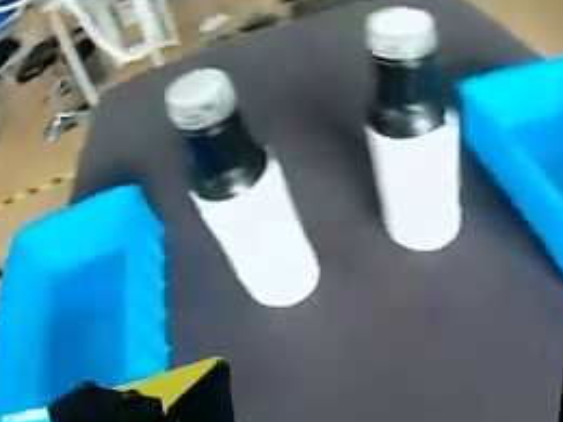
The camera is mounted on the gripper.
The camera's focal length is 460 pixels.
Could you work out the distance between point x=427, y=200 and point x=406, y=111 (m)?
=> Close to 0.081 metres.
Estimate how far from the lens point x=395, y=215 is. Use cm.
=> The camera is 36.8 centimetres from point x=395, y=215.
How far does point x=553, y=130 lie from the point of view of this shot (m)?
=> It's 0.425 metres away.
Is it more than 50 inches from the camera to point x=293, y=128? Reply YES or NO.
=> NO
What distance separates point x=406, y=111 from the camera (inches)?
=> I'd estimate 11.5 inches.
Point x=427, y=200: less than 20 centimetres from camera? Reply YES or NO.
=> NO
